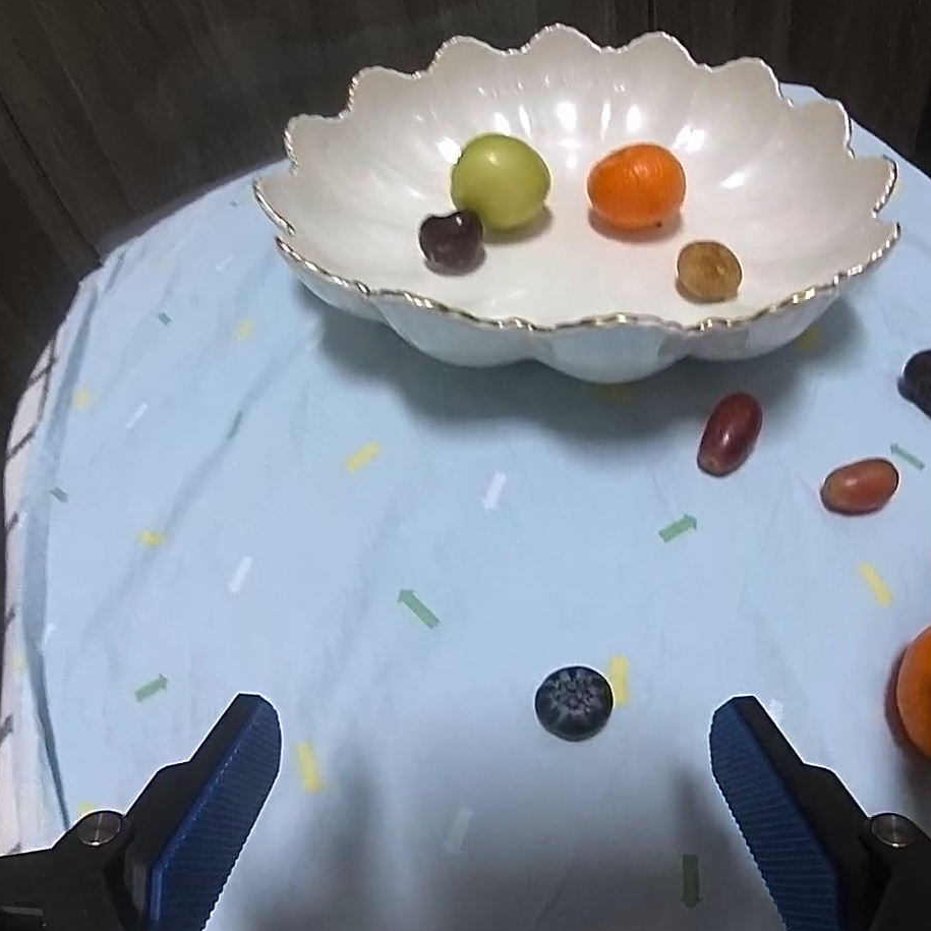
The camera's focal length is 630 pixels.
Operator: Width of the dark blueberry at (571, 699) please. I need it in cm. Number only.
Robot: 2
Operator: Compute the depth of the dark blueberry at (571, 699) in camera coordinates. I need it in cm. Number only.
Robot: 17
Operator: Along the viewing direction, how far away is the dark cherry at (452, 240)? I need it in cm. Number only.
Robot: 26
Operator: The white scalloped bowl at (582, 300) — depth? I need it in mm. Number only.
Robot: 256
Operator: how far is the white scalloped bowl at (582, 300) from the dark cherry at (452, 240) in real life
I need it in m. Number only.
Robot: 0.07
